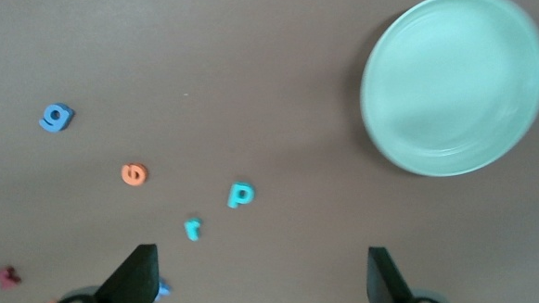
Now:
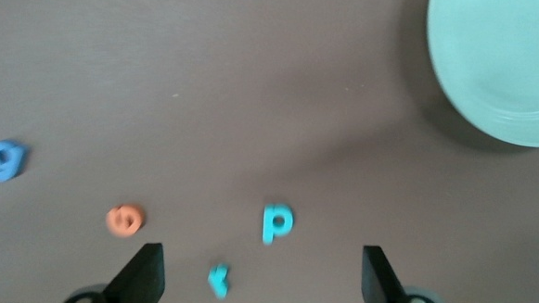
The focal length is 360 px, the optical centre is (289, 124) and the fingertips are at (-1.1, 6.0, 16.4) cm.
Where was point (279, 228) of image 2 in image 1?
[242, 199]
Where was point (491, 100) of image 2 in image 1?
[401, 138]
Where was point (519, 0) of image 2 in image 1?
[429, 74]
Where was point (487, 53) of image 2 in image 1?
[403, 105]
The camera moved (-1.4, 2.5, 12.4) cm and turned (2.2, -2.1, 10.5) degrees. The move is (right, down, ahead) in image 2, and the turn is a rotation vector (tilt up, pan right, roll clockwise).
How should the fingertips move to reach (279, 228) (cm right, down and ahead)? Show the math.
Match in image 1: (242, 199)
Lens distortion: small, but the point shifts too little to triangulate reliably
Depth ≈ 30.5 cm
Right of the camera = (x - centre x) · depth / focal length = (279 - 289) · 30.5 / 360 = -0.8 cm
Down from the camera = (y - centre y) · depth / focal length = (228 - 124) · 30.5 / 360 = 8.8 cm
Offset = (right, down, depth) - fingertips = (-0.8, 8.8, 30.5) - (-1.1, 6.0, 16.4) = (0.3, 2.8, 14.1) cm
Would the fingertips close on that exact spot? no
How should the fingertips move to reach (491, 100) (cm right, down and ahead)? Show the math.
Match in image 1: (401, 138)
Lens distortion: small
With the camera's turn undone = (401, 138) rotated by (-2.2, 2.1, -10.5) degrees = (418, 130)
Disparity in x = 418 - 491 = -73 px
Pixels from centre = 418 - 289 = 129 px
Depth = (focal length · move right - pixels from centre · move ahead) / disparity = (360 · (-1.4) - 129 · 12.4) / (-73) = (-504 - 1599.6) / (-73) = -2103.6 / (-73) = 28.8 cm
Right of the camera ≈ 16.3 cm
Down from the camera ≈ -2.0 cm
Offset = (right, down, depth) - fingertips = (16.3, -2.0, 28.8) - (-1.1, 6.0, 16.4) = (17.4, -8.0, 12.4) cm
Would the fingertips close on that exact spot? no
